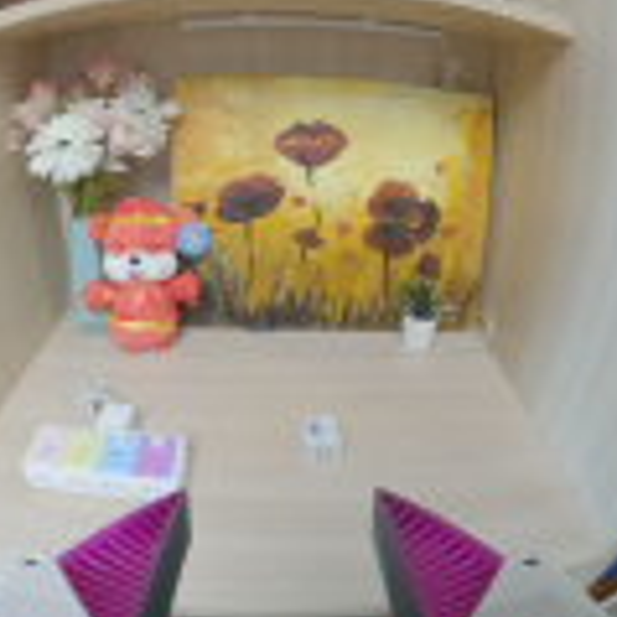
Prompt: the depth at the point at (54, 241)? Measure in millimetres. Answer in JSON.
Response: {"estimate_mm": 704}

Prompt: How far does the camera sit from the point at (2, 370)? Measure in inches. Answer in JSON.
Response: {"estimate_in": 21.3}

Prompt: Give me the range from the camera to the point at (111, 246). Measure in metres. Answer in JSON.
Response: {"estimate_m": 0.611}

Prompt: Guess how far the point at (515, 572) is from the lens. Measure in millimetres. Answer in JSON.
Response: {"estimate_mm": 89}

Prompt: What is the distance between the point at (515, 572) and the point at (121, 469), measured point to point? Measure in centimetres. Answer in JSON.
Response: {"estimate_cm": 42.3}

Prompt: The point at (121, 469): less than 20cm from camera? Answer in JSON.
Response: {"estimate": false}

